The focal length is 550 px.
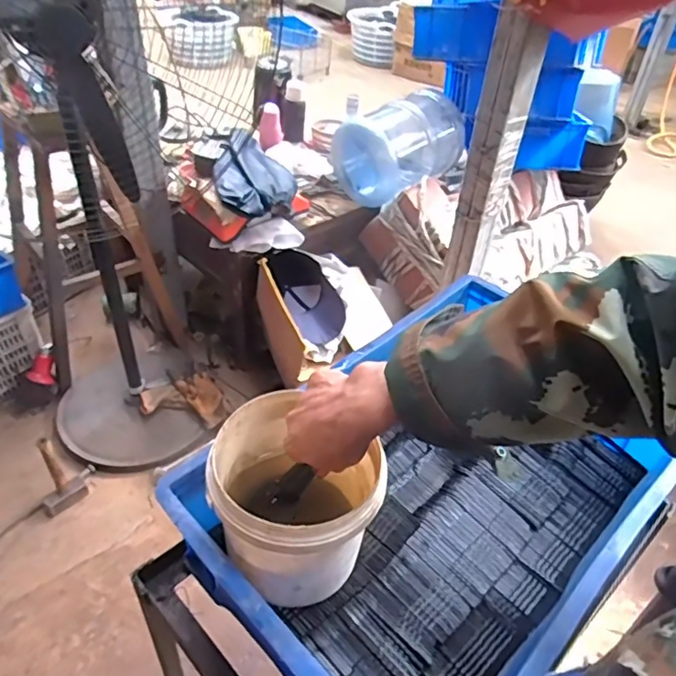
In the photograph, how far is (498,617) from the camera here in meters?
0.575

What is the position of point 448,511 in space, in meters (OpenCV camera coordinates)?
(0.129, 0.203, 0.646)

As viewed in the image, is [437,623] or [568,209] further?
[568,209]

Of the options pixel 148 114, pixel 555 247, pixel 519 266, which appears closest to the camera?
pixel 148 114

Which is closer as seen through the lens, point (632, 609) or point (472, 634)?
point (472, 634)

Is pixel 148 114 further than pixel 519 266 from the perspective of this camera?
No

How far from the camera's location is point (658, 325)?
0.986ft

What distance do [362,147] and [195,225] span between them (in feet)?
1.862

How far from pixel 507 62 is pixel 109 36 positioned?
951 mm

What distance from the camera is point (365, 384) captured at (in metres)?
0.428

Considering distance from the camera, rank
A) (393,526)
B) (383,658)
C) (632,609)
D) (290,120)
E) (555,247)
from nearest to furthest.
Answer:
(383,658), (393,526), (632,609), (555,247), (290,120)

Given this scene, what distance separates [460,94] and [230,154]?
0.833 m

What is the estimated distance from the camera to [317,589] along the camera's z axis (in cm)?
52.5

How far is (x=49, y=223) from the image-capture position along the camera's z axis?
1.546 meters

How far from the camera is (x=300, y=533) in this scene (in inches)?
17.35

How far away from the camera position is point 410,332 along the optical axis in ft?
1.365

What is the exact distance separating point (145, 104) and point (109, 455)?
0.947 metres

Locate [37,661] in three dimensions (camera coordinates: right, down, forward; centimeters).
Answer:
(-61.2, 65.9, 112.6)

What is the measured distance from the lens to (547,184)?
2088 mm

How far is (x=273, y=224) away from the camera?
1.643m

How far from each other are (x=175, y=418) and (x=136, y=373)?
210mm

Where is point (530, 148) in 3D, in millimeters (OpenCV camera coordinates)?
(635, -623, 1822)

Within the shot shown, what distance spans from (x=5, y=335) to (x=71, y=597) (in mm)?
764
